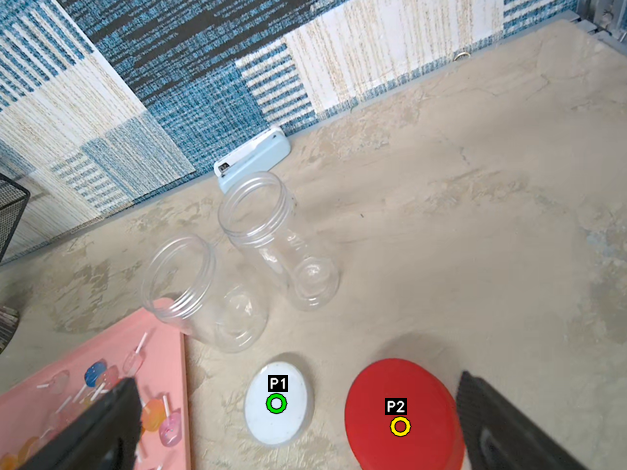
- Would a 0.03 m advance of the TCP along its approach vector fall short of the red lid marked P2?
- Yes.
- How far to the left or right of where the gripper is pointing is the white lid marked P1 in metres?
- Left by 0.020 m.
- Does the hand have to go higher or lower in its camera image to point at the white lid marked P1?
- Down.
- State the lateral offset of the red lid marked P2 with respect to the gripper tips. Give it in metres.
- Right by 0.059 m.
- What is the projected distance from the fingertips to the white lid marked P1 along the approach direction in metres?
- 0.102 m.
